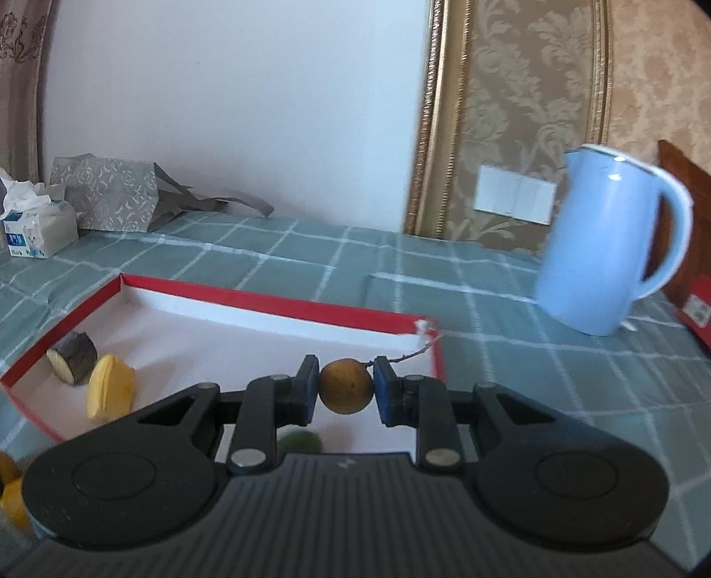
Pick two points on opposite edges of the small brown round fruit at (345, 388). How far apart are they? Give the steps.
True span: about 2.2 cm
Endpoints: (336, 360), (354, 413)
Span in the image = sqrt((354 - 336)^2 + (413 - 360)^2) = 56 px
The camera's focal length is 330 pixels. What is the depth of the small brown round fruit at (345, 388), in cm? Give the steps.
Distance from the camera = focal length * true span / span in the image = 330 * 2.2 / 56 = 13.0 cm
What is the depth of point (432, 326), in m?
0.27
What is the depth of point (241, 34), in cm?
57.4
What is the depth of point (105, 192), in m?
0.45
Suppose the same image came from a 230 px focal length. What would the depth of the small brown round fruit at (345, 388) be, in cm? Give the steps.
Distance from the camera = focal length * true span / span in the image = 230 * 2.2 / 56 = 9.0 cm
